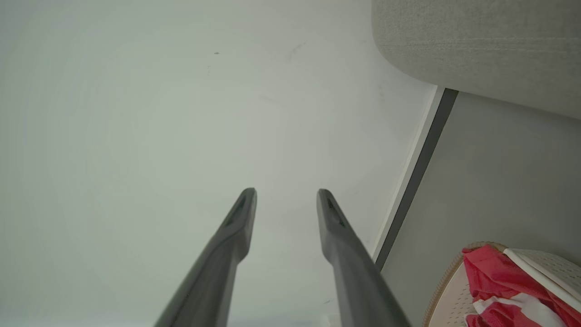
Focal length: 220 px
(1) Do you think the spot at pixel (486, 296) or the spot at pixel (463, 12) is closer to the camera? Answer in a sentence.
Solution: The spot at pixel (463, 12) is in front.
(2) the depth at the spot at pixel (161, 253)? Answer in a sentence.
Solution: The depth is 71.5 cm.
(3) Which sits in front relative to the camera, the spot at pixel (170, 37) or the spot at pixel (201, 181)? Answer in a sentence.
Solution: It looks like the spot at pixel (170, 37) is nearer.
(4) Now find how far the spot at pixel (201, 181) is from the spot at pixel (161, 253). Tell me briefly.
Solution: Straight line: 31.2 cm.
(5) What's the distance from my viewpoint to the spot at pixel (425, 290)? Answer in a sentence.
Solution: The spot at pixel (425, 290) sits about 65.5 cm away.
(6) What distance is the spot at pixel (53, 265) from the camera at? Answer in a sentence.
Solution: The spot at pixel (53, 265) sits about 69.3 cm away.
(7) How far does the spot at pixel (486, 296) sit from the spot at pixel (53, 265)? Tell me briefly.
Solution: 117.6 cm or so.
